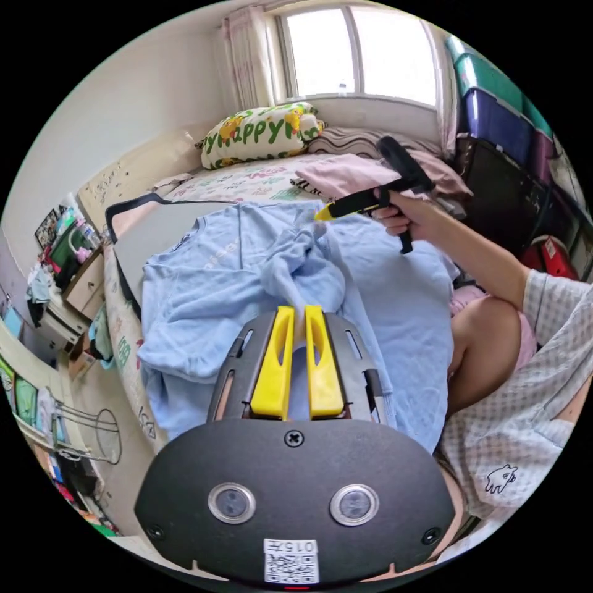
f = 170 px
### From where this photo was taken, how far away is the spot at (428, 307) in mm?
253

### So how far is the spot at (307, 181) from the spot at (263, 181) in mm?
312

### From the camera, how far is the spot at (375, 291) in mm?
281

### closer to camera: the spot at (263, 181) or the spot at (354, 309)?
spot at (354, 309)

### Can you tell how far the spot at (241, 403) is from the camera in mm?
61

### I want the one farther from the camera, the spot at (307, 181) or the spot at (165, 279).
spot at (307, 181)

